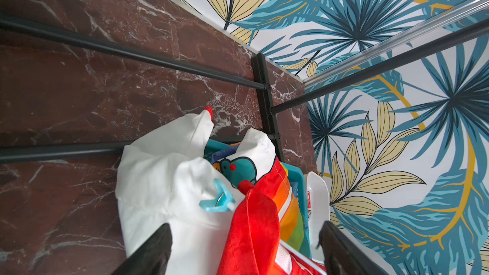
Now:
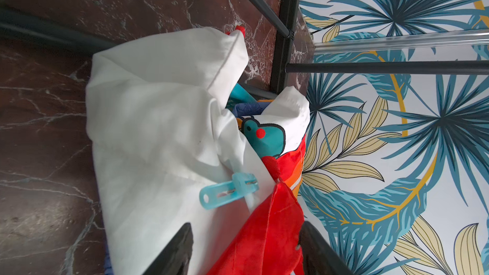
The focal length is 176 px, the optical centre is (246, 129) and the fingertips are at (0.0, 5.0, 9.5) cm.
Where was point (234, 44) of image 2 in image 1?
[201, 118]
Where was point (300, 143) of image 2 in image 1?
[272, 166]
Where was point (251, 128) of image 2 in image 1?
[226, 166]
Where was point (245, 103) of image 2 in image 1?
[221, 150]
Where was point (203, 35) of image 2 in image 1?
[183, 119]
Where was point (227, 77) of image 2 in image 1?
[199, 139]
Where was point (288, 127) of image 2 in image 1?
[254, 156]
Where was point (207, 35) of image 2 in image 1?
[185, 119]
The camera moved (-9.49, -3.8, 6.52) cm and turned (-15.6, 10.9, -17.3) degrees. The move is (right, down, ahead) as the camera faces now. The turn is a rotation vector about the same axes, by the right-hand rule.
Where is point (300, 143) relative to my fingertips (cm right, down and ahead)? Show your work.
Match in image 1: (272, 166)
Lens distortion: small
Without the rotation = (272, 166) rotated by (15.6, -10.9, 17.3) degrees = (234, 119)
Shift in x = 234 - 300 = -66 px
Pixels from centre = 234 - 246 = -12 px
Depth = (focal length × move right - pixels from centre × move ahead) / shift = (176 × (-9.49) - (-12) × 6.52) / (-66) = (-1670.24 - (-78.24)) / (-66) = -1592 / (-66) = 24.1 cm
Right of the camera = (x - centre x) × depth / focal length = (300 - 246) × 24.1 / 176 = 7.4 cm
Down from the camera = (y - centre y) × depth / focal length = (143 - 129) × 24.1 / 176 = 1.9 cm
From the fingertips = (right, down, depth) - fingertips = (7.4, 1.9, 24.1) - (0.0, 5.0, 9.5) = (7.4, -3.1, 14.6) cm
If I closed now, would that point be between the fingertips? no
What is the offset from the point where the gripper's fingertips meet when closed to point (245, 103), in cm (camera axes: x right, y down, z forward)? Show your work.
Match in image 1: (221, 150)
Lens distortion: small
Without the rotation = (221, 150) rotated by (15.6, -10.9, 17.3) degrees = (187, 88)
Shift in x = 187 - 245 = -58 px
Pixels from centre = 187 - 246 = -59 px
Depth = (focal length × move right - pixels from centre × move ahead) / shift = (176 × (-9.49) - (-59) × 6.52) / (-58) = (-1670.24 - (-384.68)) / (-58) = -1285.56 / (-58) = 22.2 cm
Right of the camera ≈ -0.1 cm
Down from the camera ≈ -3.1 cm
From the fingertips = (right, down, depth) - fingertips = (-0.1, -3.1, 22.2) - (0.0, 5.0, 9.5) = (-0.1, -8.1, 12.7) cm
If I closed now, would that point be between the fingertips? no
